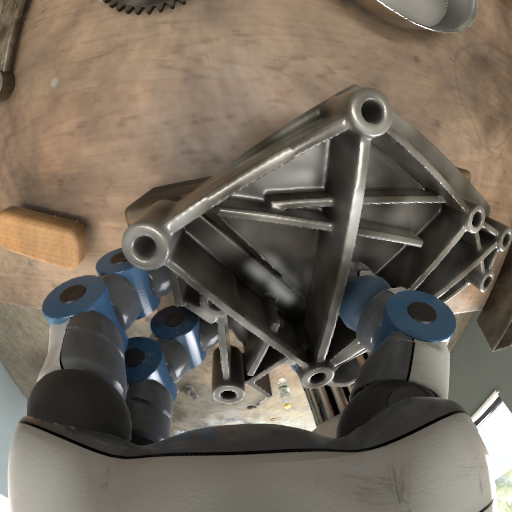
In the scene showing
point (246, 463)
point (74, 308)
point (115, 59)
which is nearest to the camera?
point (246, 463)

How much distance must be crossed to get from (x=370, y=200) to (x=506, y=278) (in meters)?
0.34

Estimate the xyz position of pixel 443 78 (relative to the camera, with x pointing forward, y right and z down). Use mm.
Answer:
(155, 168, -159)

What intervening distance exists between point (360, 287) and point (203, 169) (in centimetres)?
13.9

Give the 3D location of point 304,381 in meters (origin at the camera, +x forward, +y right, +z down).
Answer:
(0.110, 0.022, 0.058)

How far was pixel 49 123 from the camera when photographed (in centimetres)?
14.7

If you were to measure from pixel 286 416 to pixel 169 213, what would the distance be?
2.22 m

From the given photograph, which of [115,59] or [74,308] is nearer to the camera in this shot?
[74,308]

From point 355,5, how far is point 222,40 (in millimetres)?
111

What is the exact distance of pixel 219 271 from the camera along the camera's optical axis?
4.23 inches

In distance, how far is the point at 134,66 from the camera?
0.14m

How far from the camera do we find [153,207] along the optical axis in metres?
0.09

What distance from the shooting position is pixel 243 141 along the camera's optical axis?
17.5 cm

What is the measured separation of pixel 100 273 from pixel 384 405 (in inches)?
3.65

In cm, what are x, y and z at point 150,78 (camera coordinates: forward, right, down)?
(14.7, -7.5, -12.6)

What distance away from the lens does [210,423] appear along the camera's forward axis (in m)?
1.82

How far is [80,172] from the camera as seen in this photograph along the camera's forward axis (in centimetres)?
17.0

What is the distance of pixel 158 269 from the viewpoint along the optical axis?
9.1cm

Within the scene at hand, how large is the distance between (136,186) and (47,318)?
146mm

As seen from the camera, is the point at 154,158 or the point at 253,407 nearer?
the point at 154,158

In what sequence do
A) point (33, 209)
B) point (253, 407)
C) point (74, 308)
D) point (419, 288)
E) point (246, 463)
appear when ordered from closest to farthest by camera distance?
point (246, 463) → point (74, 308) → point (419, 288) → point (33, 209) → point (253, 407)

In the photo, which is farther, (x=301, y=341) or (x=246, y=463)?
(x=301, y=341)

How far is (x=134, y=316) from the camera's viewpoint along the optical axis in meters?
0.08
